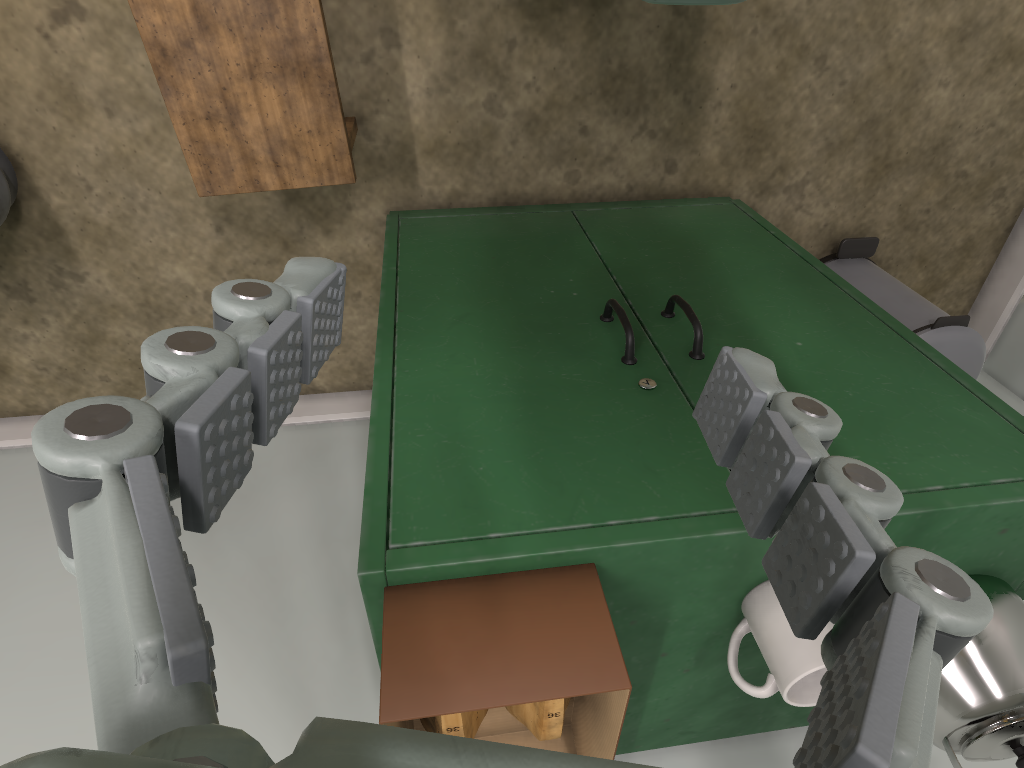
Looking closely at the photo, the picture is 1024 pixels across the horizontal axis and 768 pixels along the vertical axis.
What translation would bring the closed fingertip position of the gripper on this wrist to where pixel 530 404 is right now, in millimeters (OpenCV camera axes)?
(17, 30, 552)

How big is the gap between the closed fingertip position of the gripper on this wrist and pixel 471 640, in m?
0.400

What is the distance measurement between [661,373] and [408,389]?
317mm

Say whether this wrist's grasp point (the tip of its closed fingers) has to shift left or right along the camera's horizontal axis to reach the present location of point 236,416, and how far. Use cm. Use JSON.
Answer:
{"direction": "left", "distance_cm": 5.0}

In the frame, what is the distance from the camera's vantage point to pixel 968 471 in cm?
61.6

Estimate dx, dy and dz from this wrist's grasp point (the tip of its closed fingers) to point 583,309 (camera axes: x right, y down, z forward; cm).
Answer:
(10.2, -10.5, 73.7)

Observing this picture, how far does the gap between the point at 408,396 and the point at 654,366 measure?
31.4 centimetres

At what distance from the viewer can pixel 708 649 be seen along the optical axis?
2.205 ft

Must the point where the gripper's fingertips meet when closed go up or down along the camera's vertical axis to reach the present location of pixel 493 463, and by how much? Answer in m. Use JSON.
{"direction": "down", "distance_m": 0.089}

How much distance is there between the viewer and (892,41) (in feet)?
3.854

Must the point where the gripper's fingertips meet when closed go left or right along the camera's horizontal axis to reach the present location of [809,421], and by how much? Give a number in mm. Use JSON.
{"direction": "right", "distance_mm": 59}

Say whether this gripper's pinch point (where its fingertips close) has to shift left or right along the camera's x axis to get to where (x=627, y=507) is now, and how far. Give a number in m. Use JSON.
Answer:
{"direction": "right", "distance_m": 0.107}

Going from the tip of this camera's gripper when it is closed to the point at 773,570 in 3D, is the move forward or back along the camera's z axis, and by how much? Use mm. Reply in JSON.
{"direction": "back", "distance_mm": 34}

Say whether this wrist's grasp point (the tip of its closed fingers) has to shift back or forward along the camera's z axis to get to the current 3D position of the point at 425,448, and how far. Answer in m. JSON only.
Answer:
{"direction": "forward", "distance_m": 0.489}

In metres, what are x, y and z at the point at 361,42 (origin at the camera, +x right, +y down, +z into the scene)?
(-0.266, -0.603, 1.052)

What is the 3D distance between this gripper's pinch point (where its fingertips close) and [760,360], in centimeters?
5.8

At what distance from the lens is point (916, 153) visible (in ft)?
4.334

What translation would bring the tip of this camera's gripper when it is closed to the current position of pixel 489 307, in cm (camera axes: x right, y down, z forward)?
(-3.8, -10.8, 74.0)

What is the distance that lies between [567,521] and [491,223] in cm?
75.1

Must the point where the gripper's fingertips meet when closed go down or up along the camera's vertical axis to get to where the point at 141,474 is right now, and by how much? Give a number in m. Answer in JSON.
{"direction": "down", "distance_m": 0.018}
